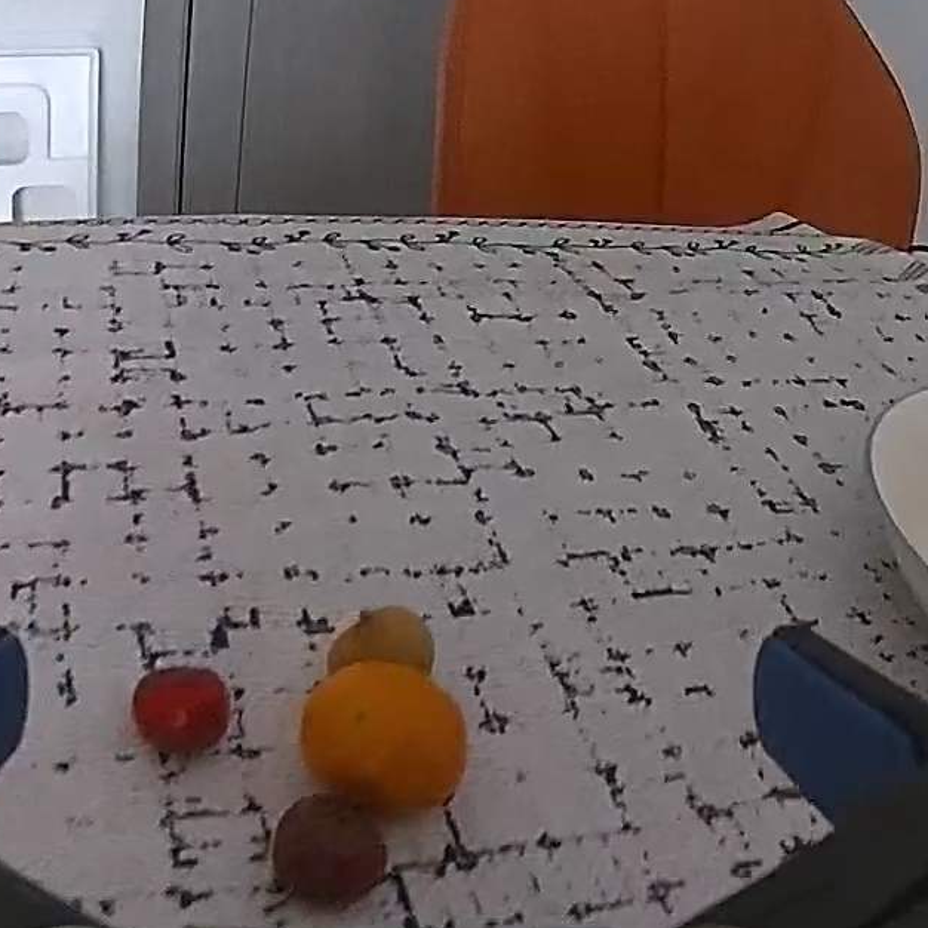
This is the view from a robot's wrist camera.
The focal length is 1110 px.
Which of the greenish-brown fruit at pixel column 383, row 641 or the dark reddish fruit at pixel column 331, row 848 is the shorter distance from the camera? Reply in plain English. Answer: The greenish-brown fruit at pixel column 383, row 641 and the dark reddish fruit at pixel column 331, row 848 differ in depth, and the closer of them is the dark reddish fruit.
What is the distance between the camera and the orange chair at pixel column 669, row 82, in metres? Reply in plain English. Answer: From where the picture was taken, the orange chair at pixel column 669, row 82 is about 0.887 metres away.
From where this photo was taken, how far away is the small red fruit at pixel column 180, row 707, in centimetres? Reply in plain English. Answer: The z-distance from the camera to the small red fruit at pixel column 180, row 707 is 25.1 centimetres.
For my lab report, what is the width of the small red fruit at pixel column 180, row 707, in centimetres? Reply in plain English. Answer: The small red fruit at pixel column 180, row 707 is approximately 2.4 centimetres in width.
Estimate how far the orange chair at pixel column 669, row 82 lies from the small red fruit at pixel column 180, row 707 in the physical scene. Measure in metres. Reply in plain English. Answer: Going straight from the small red fruit at pixel column 180, row 707 to the orange chair at pixel column 669, row 82 covers 0.767 metres.
